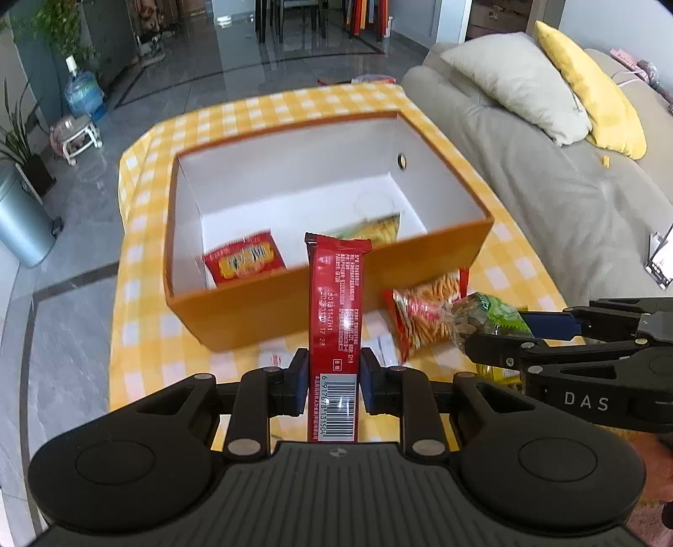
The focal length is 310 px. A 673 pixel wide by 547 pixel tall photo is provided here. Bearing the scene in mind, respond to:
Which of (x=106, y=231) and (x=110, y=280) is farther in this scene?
(x=106, y=231)

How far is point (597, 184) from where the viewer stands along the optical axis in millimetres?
479

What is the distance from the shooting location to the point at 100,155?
124.3 centimetres

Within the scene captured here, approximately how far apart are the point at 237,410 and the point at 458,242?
248 mm

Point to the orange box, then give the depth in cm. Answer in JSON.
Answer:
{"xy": [269, 307], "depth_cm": 26.2}

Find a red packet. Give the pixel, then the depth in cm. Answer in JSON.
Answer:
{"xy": [244, 261], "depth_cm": 33.8}

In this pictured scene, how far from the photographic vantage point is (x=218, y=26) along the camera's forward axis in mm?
2867

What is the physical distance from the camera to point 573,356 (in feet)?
0.358

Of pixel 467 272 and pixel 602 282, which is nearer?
pixel 467 272

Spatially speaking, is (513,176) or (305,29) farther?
(305,29)

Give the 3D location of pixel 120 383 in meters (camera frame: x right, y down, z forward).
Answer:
(-0.247, 0.115, 0.280)

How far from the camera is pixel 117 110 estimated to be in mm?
1563

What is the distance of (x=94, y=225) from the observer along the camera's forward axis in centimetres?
96.0

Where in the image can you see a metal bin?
(21, 227)

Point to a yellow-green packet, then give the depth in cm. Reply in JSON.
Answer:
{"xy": [374, 229], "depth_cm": 30.0}

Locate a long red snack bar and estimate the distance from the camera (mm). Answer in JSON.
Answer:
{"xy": [339, 303], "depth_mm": 146}

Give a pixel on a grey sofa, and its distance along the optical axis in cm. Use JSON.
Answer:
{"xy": [560, 185], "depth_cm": 50.1}

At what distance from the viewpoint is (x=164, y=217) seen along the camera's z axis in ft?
1.358

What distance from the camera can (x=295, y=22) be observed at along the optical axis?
2614 mm

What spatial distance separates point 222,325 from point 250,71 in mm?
2133

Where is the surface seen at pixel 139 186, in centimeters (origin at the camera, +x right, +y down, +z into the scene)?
(-34.8, -16.6, 45.5)

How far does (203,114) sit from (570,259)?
2.666 ft

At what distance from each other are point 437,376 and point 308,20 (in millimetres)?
3799
